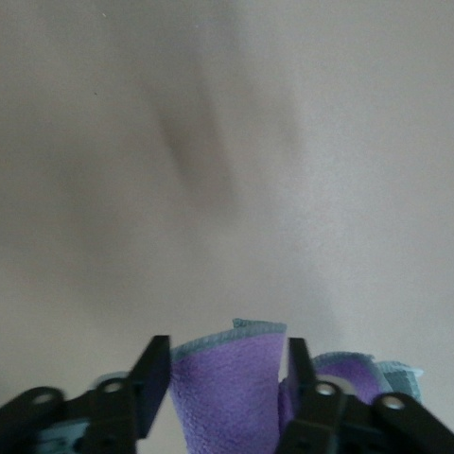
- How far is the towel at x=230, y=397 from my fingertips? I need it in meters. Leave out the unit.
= 0.025
